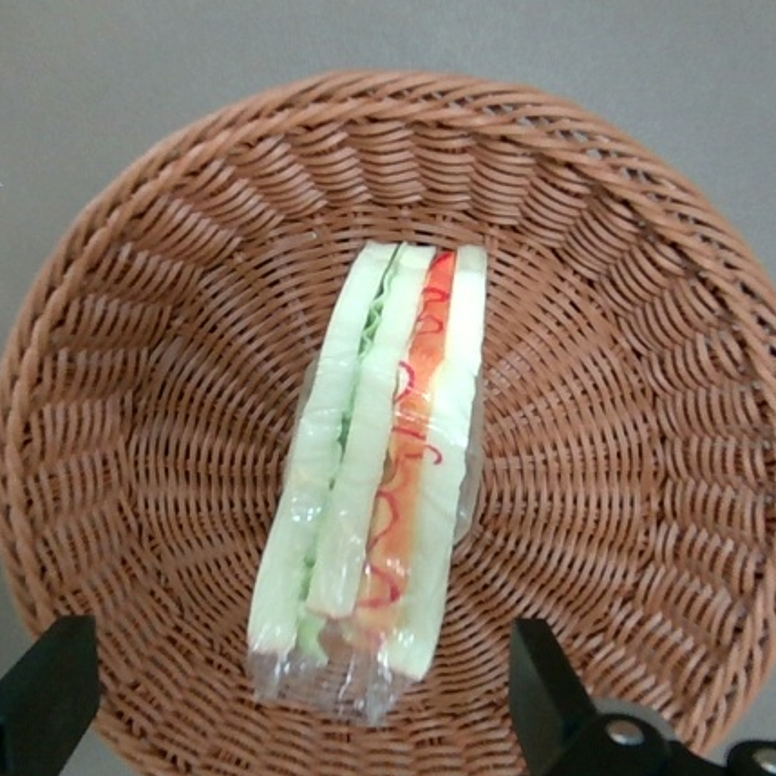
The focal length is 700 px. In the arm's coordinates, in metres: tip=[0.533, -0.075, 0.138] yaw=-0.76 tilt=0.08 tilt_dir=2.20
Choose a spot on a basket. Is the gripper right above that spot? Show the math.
Basket: pixel (141, 413)
Going straight down, the gripper lands at: (315, 608)
Gap right in the picture ≈ -0.088 m
Gap up in the picture ≈ 0.029 m
Picture right, in the arm's axes = (cos(yaw), sin(yaw)) = (cos(-0.76), sin(-0.76)) = (0.725, -0.689)
Picture up, in the arm's axes = (-sin(yaw), cos(yaw)) = (0.689, 0.725)
Move = gap right × picture right + gap up × picture up = -0.088 × (0.725, -0.689) + 0.029 × (0.689, 0.725) = (-0.044, 0.082) m
Target = tip + move = (0.533, -0.075) + (-0.044, 0.082) = (0.489, 0.007) m
Length of the move = √((-0.044)² + 0.082²) = 0.093 m
Lined up (within 0.02 m)? 0.093 ≥ 0.02, so no
